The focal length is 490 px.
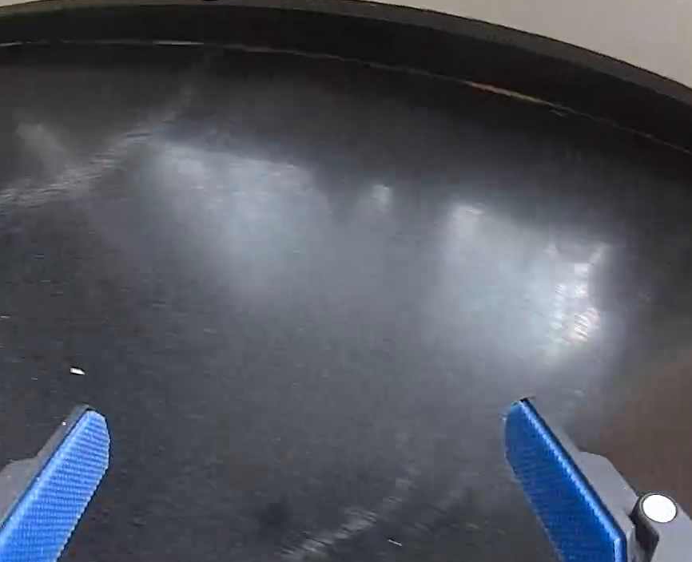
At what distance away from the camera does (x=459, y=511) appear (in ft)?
0.66

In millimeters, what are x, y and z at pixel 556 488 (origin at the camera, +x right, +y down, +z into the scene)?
(44, 43, 89)

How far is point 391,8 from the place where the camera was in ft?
0.94

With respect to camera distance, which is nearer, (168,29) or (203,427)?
(203,427)

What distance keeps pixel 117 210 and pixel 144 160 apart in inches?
1.52

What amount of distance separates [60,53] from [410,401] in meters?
0.40

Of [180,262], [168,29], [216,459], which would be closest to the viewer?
[216,459]

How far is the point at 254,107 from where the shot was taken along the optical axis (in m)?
0.30

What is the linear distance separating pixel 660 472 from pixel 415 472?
0.13m

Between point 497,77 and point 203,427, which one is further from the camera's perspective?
point 497,77

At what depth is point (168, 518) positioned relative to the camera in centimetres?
20.2

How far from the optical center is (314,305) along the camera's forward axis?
244 mm

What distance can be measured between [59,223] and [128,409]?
134 millimetres

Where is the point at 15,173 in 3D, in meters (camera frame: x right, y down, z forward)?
(-0.239, -0.078, 0.293)

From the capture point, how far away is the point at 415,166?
276mm

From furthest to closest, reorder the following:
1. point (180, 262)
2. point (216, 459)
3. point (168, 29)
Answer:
point (168, 29)
point (180, 262)
point (216, 459)

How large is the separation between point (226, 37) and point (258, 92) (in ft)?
0.24

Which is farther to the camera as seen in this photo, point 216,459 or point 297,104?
point 297,104

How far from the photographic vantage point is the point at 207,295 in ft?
0.82

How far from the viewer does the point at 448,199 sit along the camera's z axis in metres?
0.27

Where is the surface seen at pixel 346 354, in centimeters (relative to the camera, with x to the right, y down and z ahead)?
(0.0, 3.5, 23.4)

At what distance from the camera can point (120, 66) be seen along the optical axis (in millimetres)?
330

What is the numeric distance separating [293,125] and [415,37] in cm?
10.6
